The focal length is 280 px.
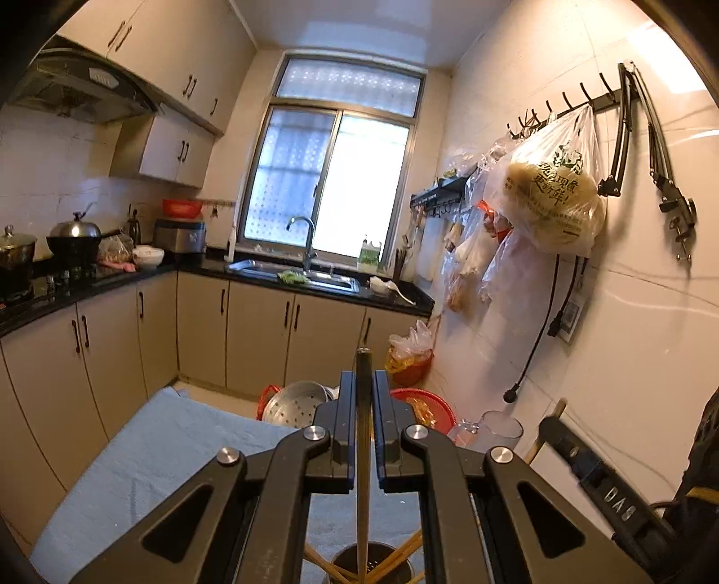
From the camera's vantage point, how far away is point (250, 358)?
144.6cm

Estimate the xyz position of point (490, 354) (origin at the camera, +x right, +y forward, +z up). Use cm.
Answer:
(40.3, 77.8, -14.1)

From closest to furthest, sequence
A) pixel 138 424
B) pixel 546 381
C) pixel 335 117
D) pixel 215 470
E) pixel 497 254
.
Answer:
1. pixel 215 470
2. pixel 138 424
3. pixel 546 381
4. pixel 497 254
5. pixel 335 117

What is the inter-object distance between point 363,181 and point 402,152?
14.71 inches

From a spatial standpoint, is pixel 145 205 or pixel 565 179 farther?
pixel 145 205

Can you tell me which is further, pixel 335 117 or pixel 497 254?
pixel 335 117

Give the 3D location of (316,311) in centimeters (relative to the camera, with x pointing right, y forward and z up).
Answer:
(-21.6, 138.1, -1.1)

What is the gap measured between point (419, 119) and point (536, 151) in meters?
1.690

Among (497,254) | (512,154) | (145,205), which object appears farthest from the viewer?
(145,205)

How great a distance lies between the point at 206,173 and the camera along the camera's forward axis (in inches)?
64.68

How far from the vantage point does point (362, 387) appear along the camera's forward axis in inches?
4.42

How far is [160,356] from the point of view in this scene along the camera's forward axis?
1.238 meters

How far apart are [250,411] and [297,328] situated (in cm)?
58.1

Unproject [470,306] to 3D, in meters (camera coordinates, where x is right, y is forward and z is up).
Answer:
(0.414, 0.972, 0.010)

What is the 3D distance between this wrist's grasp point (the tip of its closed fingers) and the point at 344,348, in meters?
1.321

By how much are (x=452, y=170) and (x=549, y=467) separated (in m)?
1.103

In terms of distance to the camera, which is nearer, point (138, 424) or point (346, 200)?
point (138, 424)

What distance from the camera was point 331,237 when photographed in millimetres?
1940

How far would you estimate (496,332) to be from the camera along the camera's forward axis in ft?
2.520

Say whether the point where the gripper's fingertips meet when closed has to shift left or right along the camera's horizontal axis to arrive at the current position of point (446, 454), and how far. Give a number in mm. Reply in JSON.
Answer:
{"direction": "right", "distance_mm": 24}

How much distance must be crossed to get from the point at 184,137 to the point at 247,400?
1.702 metres

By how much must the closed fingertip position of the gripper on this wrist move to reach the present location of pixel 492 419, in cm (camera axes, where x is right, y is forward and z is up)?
(21.9, 26.2, -14.7)

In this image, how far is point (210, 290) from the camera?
1331mm

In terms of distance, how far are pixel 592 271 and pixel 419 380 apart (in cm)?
101.1

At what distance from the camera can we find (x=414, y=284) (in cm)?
179.6

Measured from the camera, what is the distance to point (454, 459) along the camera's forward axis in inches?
2.52

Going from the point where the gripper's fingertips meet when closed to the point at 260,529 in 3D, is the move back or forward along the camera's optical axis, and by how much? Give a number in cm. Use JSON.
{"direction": "back", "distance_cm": 9.0}
